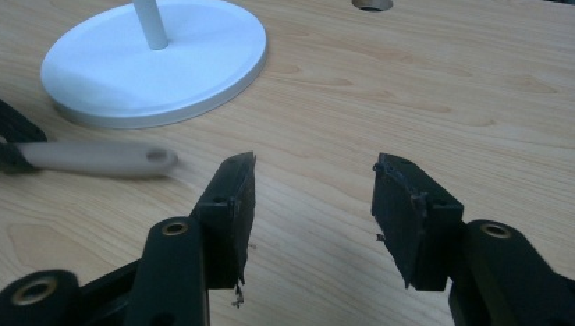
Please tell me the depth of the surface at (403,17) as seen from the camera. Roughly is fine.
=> 14 inches
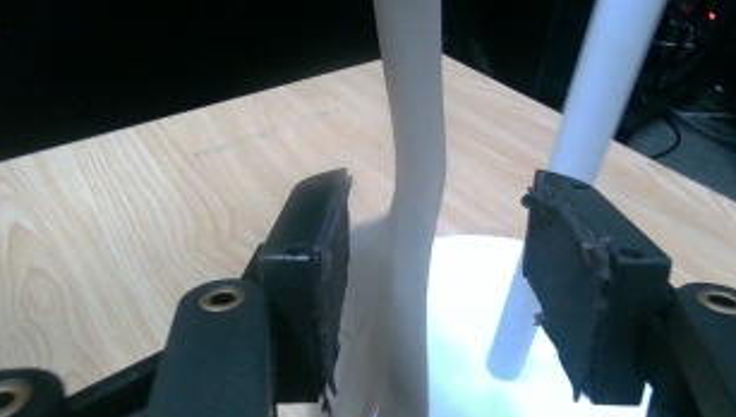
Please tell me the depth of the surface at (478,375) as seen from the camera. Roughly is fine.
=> 11 inches
